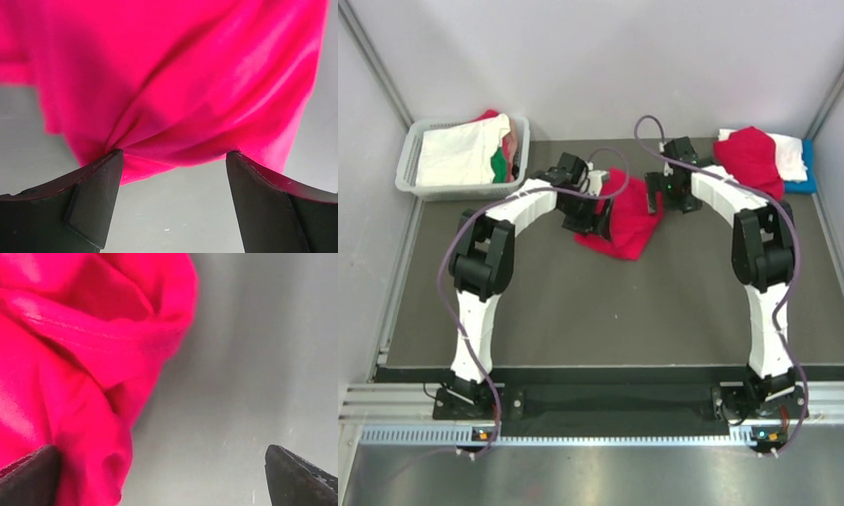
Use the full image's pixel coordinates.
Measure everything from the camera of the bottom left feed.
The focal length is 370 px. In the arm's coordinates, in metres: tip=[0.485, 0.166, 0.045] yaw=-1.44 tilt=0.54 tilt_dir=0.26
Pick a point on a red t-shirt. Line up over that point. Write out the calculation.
Red t-shirt: at (3, 346)
Where the gripper would land: (166, 430)
Gap right in the picture ~ -0.056 m
Gap up in the picture ~ 0.045 m
Picture right, in the arm's axes = (cos(yaw), sin(yaw)) = (cos(-1.44), sin(-1.44)) = (0.130, -0.991)
Picture up, in the arm's axes = (-sin(yaw), cos(yaw)) = (0.991, 0.130)
Move = gap right * picture right + gap up * picture up = -0.056 * (0.130, -0.991) + 0.045 * (0.991, 0.130) = (0.037, 0.061) m
Target = tip + move = (0.485, 0.166) + (0.037, 0.061) = (0.522, 0.227) m
Length of the move = sqrt(0.037**2 + 0.061**2) = 0.071 m
Lined up before the move (within 0.02 m)? 0.071 >= 0.02, so no
